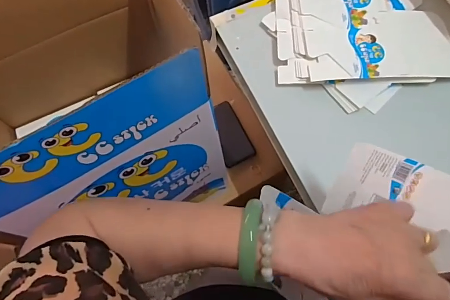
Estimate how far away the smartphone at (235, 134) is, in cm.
80.9
